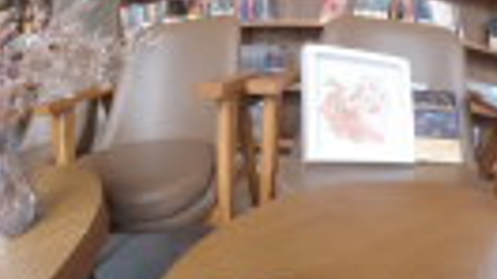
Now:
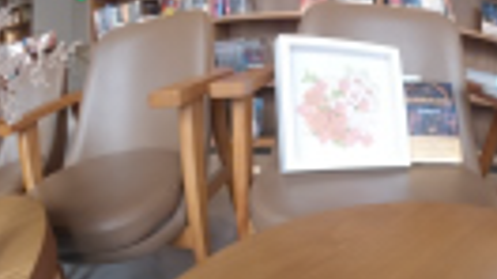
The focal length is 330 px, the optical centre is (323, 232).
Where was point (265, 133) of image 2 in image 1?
[282, 135]
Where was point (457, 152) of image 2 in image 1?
[457, 153]
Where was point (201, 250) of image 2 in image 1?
[226, 224]
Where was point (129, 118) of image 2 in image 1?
[162, 110]
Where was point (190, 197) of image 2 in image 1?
[221, 180]
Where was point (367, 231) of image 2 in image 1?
[376, 198]
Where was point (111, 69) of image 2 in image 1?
[145, 64]
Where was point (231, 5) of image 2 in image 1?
[254, 11]
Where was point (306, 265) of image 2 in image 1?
[331, 215]
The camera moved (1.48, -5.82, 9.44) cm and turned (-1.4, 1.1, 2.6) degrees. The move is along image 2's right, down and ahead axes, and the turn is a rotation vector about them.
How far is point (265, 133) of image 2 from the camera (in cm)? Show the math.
In image 1: (282, 135)
Lens distortion: small
With the camera's turn undone = (282, 135) rotated by (1.4, -1.1, -2.6) degrees = (271, 128)
Disparity in x = 271 - 265 = 6 px, too small to triangulate
Estimated depth ≈ 185.2 cm
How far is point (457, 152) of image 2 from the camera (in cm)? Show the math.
In image 1: (457, 153)
Lens distortion: too large to triangulate
Estimated depth ≈ 73.7 cm
